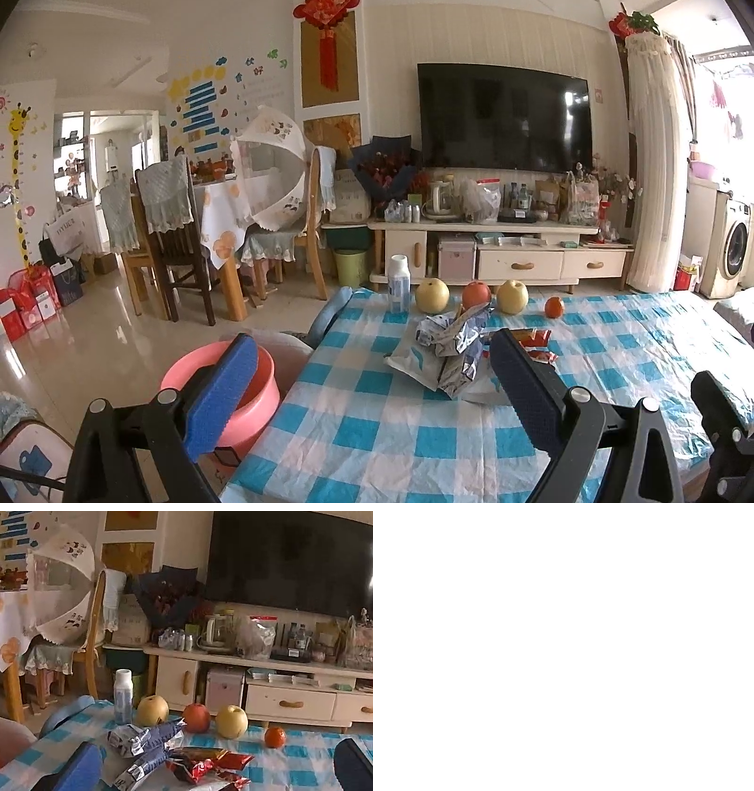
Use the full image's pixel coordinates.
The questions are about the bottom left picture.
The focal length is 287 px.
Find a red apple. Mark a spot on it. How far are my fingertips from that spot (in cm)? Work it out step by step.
Where the fingertips would meet: pixel (222, 742), depth ≈ 12.9 cm
Red apple: pixel (197, 717), depth ≈ 68.4 cm
Forward = object depth - fingertip depth = 68.4 - 12.9 = 55.5 cm
Right of the fingertips ≈ -5.5 cm
Down from the fingertips ≈ 9.4 cm
Distance = √(forward² + right² + down²) = √(55.5² + (-5.5)² + 9.4²) = 56.6 cm
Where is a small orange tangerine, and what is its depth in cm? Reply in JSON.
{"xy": [274, 737], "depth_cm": 64.9}
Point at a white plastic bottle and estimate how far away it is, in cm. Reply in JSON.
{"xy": [123, 696], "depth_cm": 68.1}
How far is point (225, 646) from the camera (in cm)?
174.3
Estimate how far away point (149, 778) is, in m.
0.487
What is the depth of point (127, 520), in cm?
182.2
